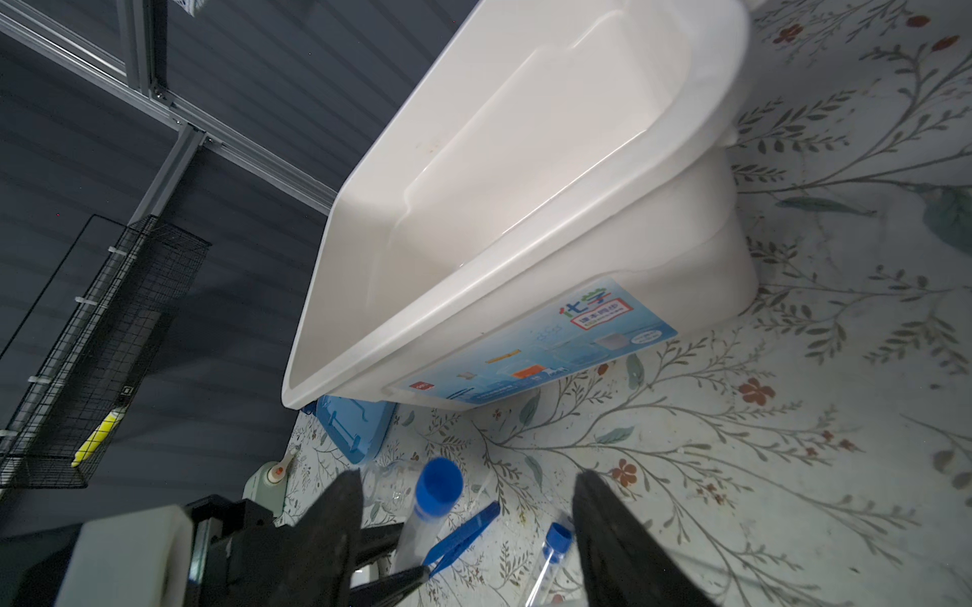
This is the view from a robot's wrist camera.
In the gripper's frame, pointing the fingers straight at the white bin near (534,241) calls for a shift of 0.9 inches to the right and 2.0 inches up.
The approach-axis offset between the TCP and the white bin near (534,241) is 1.9 inches.
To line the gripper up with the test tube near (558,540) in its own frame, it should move 2.6 inches to the right and 6.4 inches down.
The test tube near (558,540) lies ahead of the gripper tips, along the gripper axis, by 3.1 inches.
